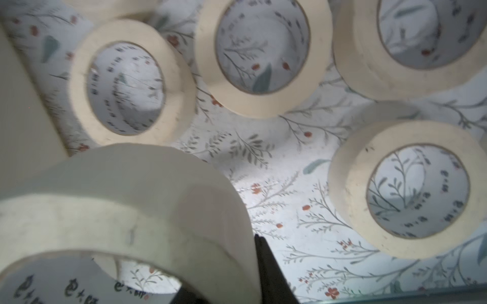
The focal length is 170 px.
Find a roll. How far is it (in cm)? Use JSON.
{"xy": [262, 44], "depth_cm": 18.0}
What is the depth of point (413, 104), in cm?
17.4
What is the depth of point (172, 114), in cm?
16.2
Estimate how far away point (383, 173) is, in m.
0.185
